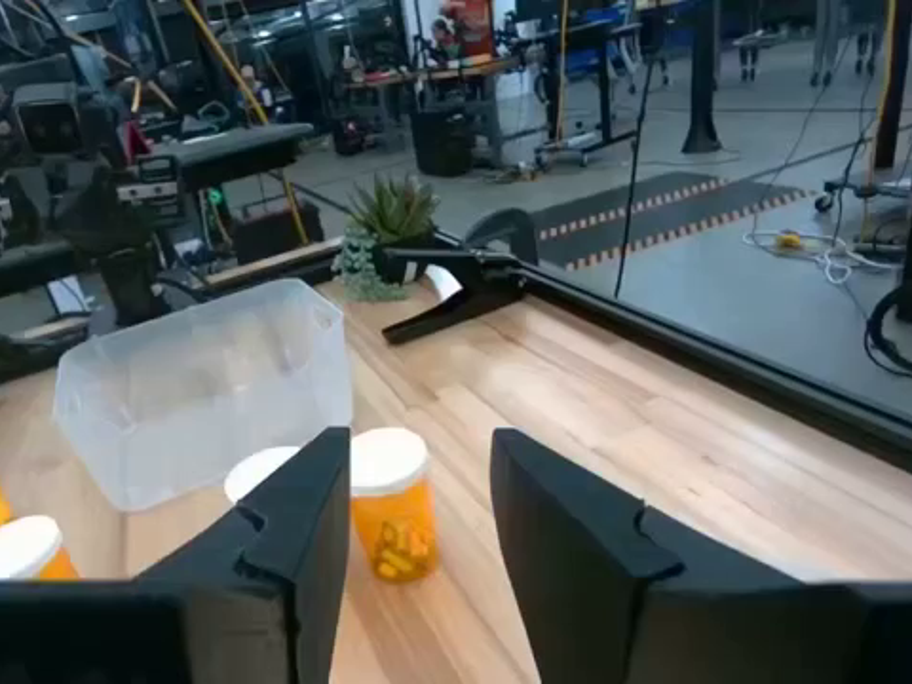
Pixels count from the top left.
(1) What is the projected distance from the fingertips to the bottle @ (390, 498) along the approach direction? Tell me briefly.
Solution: 14.3 centimeters along the approach axis.
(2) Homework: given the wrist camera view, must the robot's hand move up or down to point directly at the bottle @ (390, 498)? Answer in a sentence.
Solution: The answer is down.
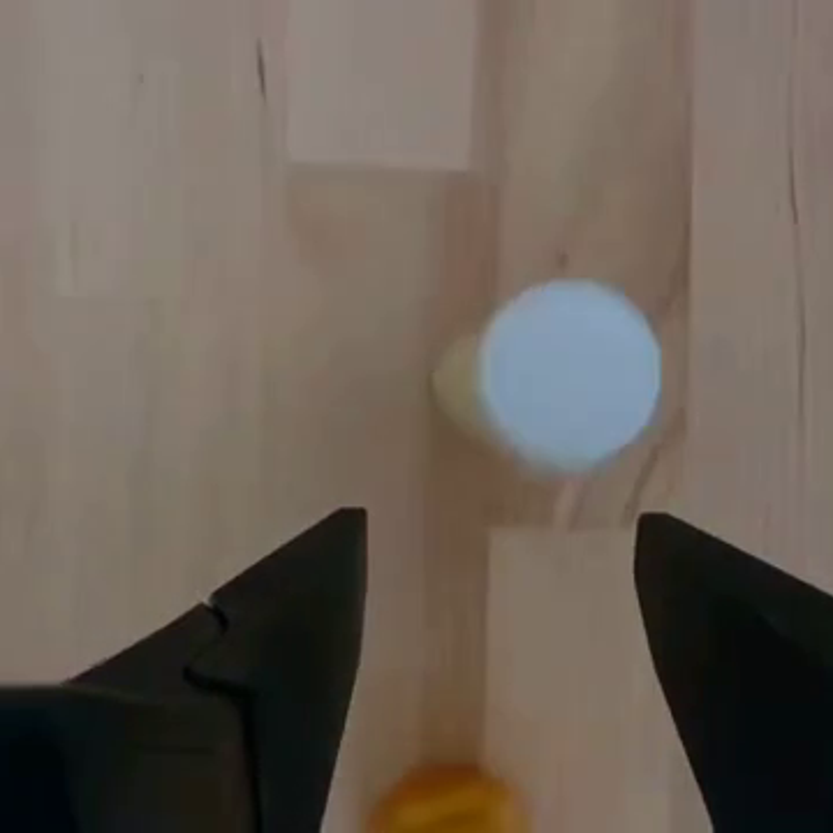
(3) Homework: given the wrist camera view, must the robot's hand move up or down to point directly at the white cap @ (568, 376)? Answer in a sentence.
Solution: The answer is up.
